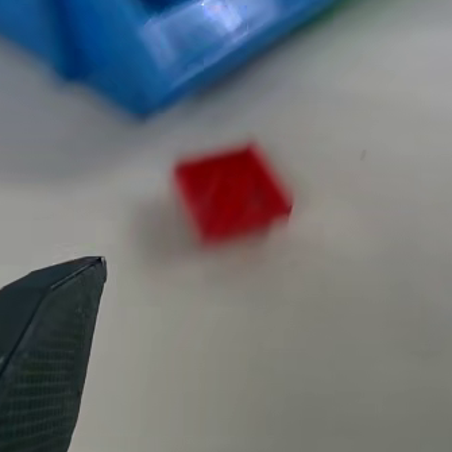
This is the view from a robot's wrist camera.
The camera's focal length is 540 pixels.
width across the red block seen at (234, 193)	0.03 meters.
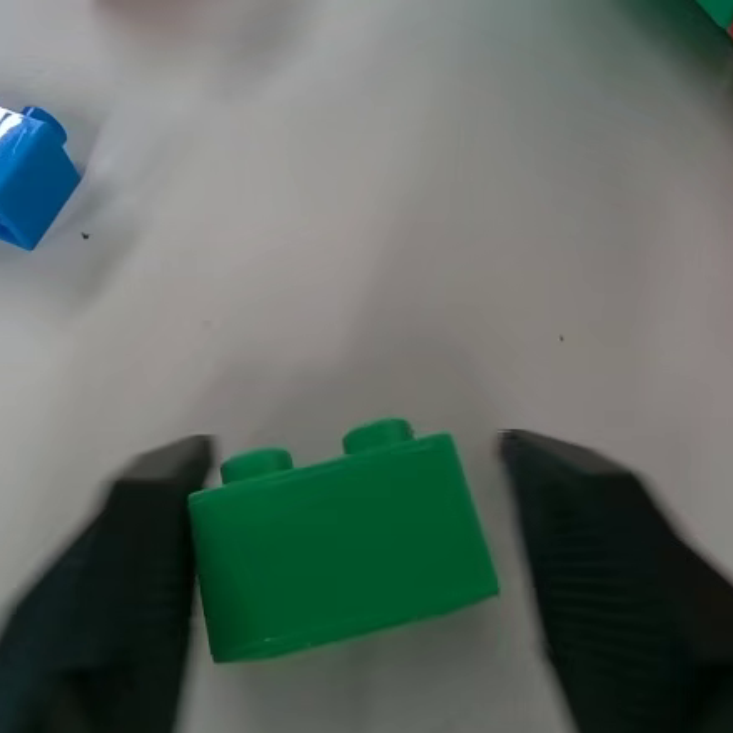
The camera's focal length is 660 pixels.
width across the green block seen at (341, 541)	0.02 meters.
